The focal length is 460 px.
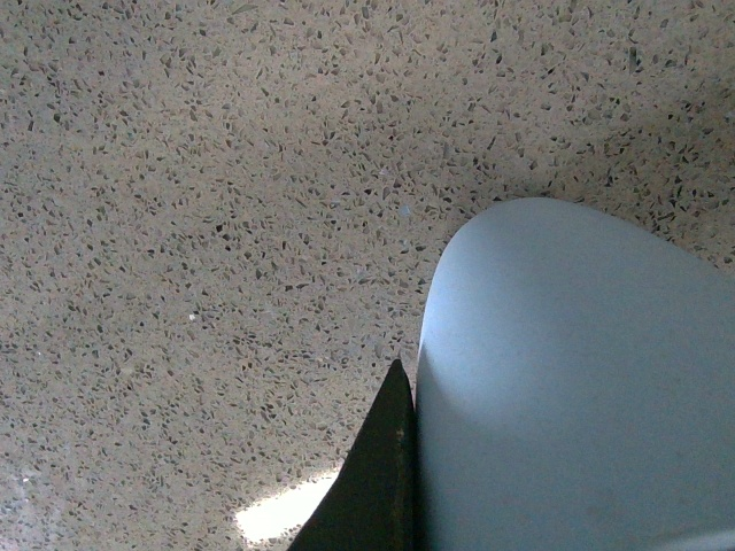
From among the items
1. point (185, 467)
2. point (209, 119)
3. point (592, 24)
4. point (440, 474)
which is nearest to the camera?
point (440, 474)

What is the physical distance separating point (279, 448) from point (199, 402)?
0.04 metres

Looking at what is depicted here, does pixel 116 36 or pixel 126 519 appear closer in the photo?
pixel 116 36

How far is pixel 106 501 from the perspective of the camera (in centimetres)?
19.4

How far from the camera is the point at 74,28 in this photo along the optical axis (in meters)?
0.16

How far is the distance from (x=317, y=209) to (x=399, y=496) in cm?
11.4

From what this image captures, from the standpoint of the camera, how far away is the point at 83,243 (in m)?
0.17

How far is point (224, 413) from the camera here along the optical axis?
0.18 meters

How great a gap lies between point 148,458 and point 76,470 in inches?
1.37

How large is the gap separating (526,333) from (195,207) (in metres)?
0.13

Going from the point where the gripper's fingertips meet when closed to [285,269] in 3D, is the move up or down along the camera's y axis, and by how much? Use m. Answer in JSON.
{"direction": "up", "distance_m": 0.026}

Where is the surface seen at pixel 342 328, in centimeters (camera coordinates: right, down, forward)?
(-0.9, 1.7, 16.7)

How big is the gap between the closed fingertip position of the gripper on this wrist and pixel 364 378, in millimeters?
70

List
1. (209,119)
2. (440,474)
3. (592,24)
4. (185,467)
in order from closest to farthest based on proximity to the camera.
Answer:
(440,474) < (592,24) < (209,119) < (185,467)

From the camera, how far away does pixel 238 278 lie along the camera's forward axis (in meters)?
0.17

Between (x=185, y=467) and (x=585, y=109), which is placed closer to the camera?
(x=585, y=109)

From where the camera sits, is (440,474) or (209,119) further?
(209,119)

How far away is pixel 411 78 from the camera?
148mm

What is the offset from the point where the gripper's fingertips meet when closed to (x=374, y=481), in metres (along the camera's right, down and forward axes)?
(-0.008, 0.007, -0.037)

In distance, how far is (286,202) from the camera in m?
0.16

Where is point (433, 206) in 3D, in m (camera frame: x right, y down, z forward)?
(0.022, -0.026, 0.155)

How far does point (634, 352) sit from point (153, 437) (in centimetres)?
18.2

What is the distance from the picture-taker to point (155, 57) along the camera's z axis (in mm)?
157

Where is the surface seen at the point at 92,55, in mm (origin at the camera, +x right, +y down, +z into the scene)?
(-96, -80, 159)

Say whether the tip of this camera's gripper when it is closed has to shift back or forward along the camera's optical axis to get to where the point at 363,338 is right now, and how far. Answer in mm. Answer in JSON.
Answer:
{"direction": "forward", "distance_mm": 65}

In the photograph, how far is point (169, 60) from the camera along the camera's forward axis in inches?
6.16

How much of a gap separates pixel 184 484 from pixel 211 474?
1.4 cm
